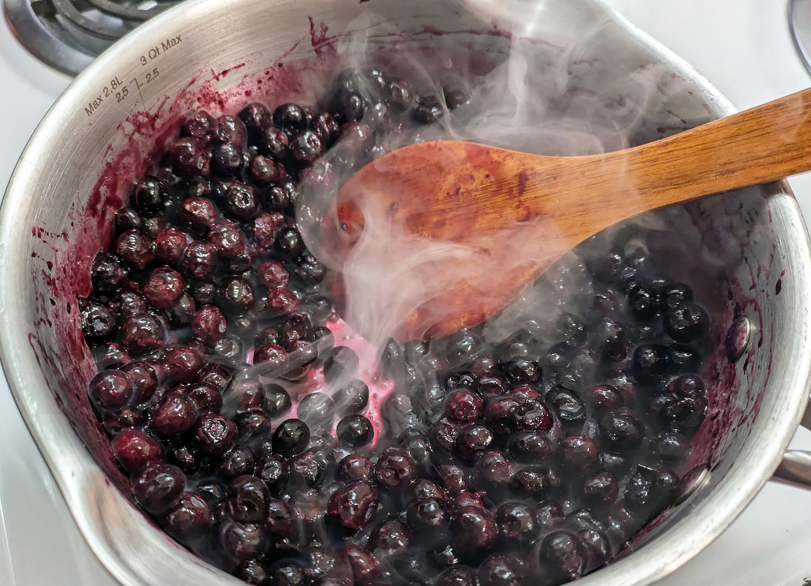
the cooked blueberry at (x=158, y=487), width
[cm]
1.4
